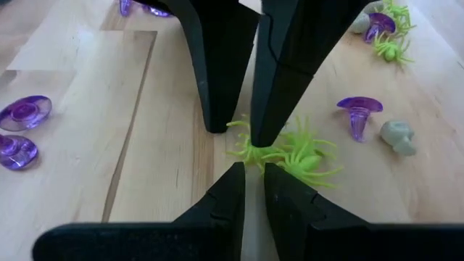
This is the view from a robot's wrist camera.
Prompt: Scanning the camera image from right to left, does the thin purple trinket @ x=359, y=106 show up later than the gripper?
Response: no

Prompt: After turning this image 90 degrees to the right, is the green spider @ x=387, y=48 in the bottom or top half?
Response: bottom

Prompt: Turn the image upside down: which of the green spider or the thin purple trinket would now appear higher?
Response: the thin purple trinket

